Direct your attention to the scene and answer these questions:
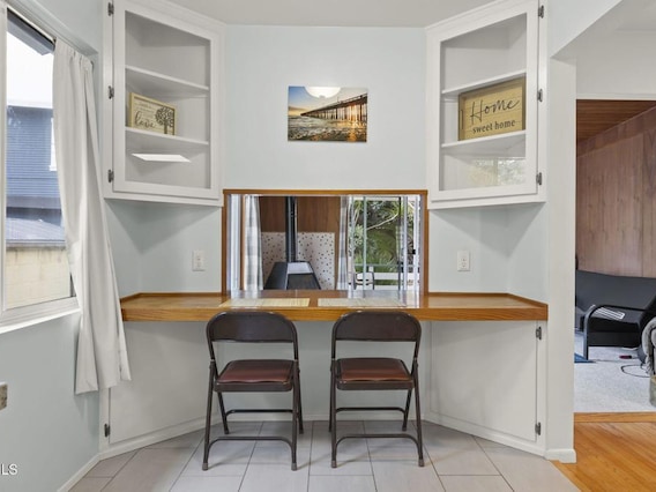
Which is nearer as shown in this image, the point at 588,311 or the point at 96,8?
the point at 96,8

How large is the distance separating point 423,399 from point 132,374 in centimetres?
171

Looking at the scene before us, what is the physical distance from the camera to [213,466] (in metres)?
2.14

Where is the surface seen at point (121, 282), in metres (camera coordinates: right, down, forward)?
(-1.16, 0.20, 2.43)

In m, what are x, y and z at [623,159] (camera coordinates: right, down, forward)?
(3.37, -0.98, 4.81)

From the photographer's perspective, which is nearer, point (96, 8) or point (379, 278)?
point (96, 8)

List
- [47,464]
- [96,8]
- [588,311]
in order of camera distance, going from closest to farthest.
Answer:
[47,464] → [96,8] → [588,311]

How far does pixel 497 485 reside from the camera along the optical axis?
1.96 meters

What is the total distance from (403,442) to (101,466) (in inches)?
61.5

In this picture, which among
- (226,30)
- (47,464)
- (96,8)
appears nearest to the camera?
(47,464)

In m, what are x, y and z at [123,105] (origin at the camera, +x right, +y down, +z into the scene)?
(-1.09, -0.74, 2.29)

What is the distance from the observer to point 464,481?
1994 mm

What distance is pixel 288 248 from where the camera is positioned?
9.65ft

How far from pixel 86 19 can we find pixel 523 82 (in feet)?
7.40

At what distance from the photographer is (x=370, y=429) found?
2542mm

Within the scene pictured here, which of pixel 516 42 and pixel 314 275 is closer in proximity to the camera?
pixel 516 42

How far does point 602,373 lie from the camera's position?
3625 mm

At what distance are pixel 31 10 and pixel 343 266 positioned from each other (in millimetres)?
2120

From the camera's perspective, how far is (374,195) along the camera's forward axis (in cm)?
271

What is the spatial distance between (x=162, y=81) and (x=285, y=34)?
2.61 ft

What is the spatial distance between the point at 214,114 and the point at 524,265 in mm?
2027

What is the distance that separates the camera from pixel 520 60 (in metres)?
2.35

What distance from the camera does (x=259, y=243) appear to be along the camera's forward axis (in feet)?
9.58
